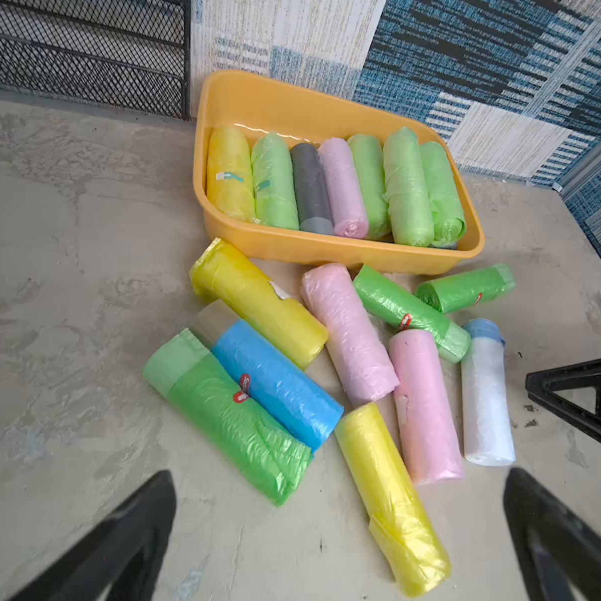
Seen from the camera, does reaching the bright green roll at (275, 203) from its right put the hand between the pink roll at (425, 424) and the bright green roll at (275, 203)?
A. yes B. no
A. yes
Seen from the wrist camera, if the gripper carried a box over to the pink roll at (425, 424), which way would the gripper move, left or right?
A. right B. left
A. right
